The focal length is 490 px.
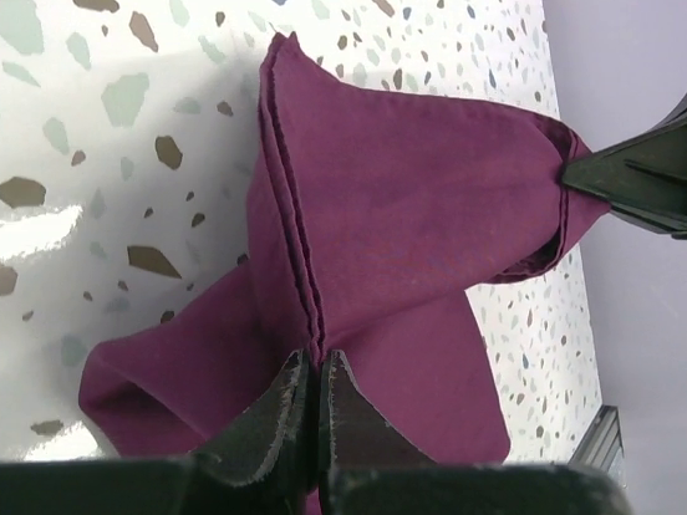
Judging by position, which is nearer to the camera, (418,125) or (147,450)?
(147,450)

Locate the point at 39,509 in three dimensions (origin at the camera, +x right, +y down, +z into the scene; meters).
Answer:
(-0.020, 0.016, 0.031)

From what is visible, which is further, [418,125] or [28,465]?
[418,125]

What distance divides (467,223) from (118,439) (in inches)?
7.88

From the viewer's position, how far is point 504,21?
574 millimetres

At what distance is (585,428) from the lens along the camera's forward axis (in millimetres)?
712

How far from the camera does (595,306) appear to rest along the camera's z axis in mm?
756

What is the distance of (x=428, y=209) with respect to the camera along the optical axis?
25.0 centimetres

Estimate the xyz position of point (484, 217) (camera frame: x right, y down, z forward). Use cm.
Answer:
(7.4, -2.1, 25.5)

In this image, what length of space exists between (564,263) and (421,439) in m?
0.443

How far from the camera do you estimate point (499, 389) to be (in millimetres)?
524

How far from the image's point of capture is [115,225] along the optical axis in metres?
0.247

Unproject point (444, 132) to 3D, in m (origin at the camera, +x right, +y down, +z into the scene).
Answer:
(0.058, -0.071, 0.278)

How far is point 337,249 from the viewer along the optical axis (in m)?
0.225

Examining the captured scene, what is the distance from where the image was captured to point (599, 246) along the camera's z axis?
725 millimetres

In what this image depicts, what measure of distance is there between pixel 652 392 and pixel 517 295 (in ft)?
1.223

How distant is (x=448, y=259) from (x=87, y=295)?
177mm

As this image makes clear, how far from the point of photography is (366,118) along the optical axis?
269 mm

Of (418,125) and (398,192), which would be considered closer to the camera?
(398,192)

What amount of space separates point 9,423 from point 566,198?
0.307 m

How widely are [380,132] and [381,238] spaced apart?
68 millimetres

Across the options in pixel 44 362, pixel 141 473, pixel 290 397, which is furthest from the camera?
pixel 44 362

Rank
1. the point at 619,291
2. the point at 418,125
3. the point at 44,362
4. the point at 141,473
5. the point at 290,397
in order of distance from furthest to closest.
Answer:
the point at 619,291 > the point at 418,125 > the point at 44,362 > the point at 290,397 > the point at 141,473
